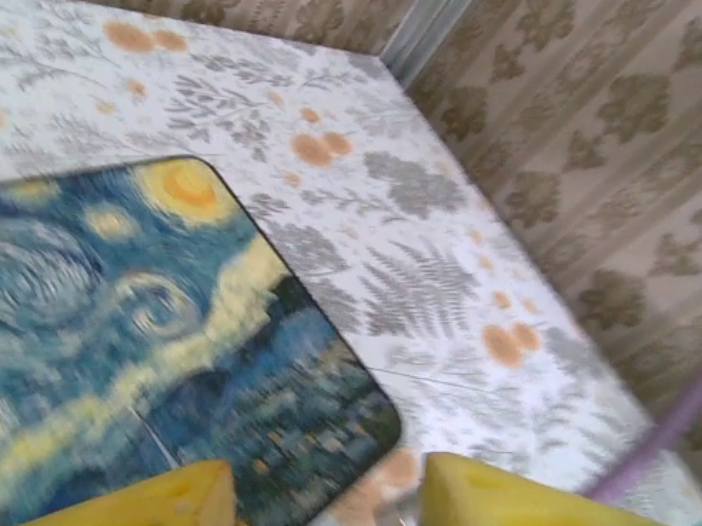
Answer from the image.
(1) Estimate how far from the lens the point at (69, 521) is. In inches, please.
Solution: 2.7 in
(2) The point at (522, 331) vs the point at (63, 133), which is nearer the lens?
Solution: the point at (63, 133)
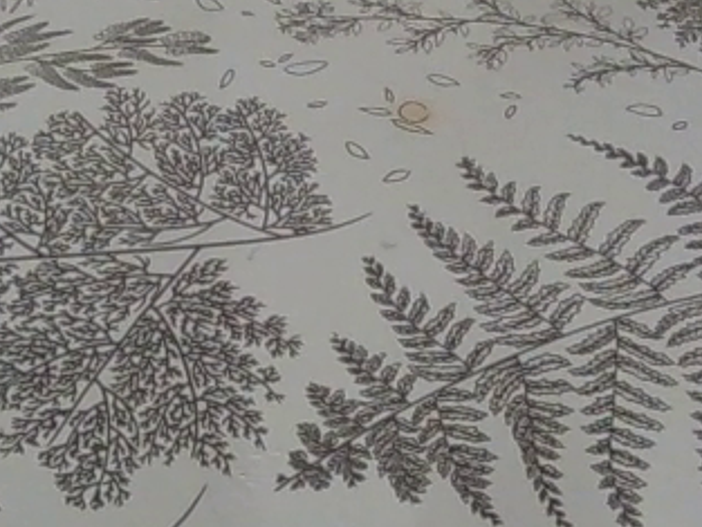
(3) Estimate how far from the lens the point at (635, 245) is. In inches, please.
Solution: 7.8 in
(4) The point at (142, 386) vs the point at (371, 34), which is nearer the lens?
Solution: the point at (142, 386)
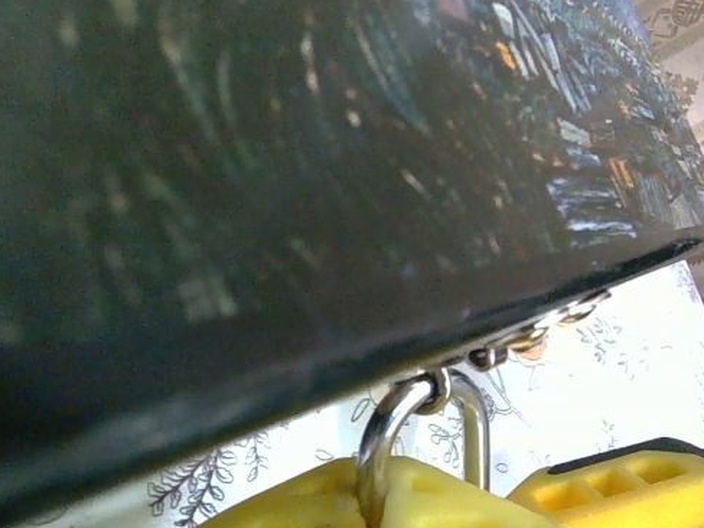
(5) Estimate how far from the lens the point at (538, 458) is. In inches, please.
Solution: 7.9 in
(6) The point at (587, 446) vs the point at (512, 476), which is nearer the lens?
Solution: the point at (512, 476)
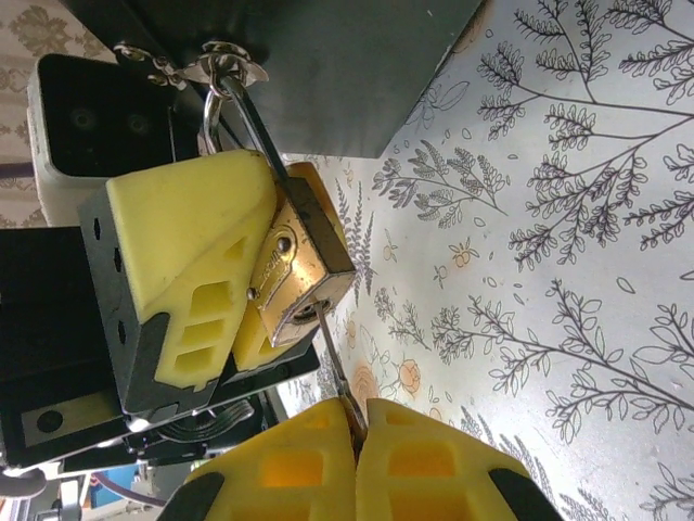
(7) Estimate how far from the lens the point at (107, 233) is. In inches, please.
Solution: 3.9 in
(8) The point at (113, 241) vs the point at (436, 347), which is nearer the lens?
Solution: the point at (113, 241)
